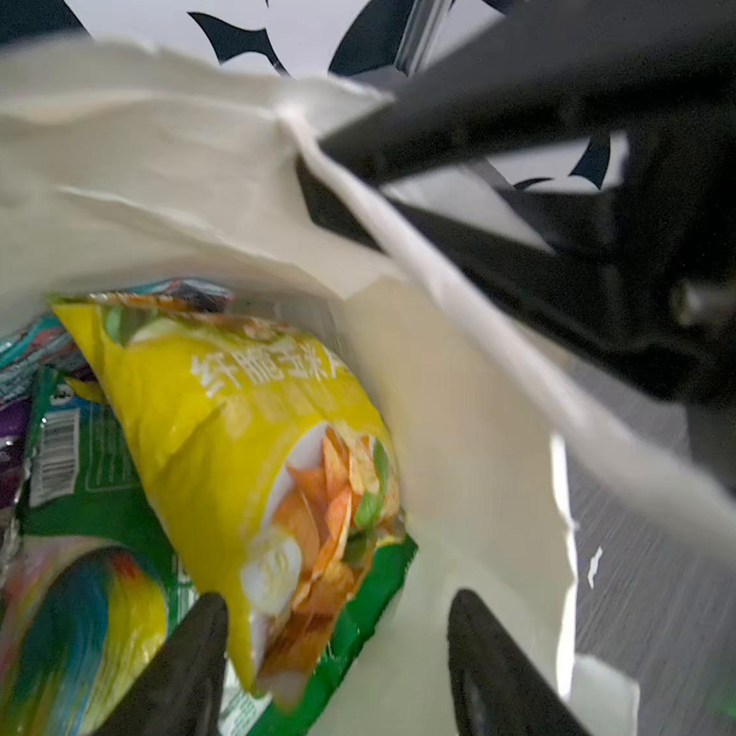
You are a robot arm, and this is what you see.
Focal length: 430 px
After rotating the image 360 degrees, is the yellow packet at (260, 440) on the left or right of the green packet at (83, 510)?
Answer:
right
If a sideways scanning beam hits the green packet at (83, 510) after the yellow packet at (260, 440), is it travelling toward the right or left?
Answer:
left
